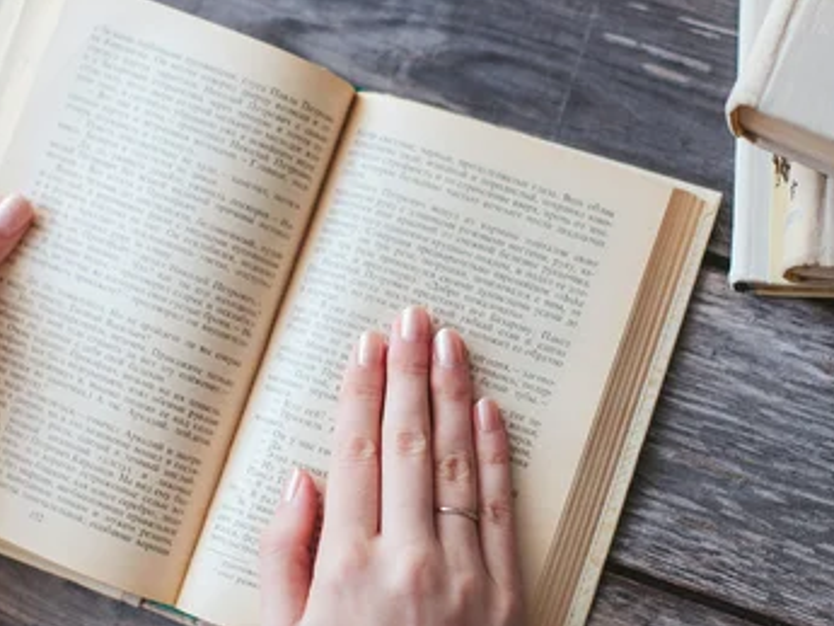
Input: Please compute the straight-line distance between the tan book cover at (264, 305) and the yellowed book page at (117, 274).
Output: 2.1 inches
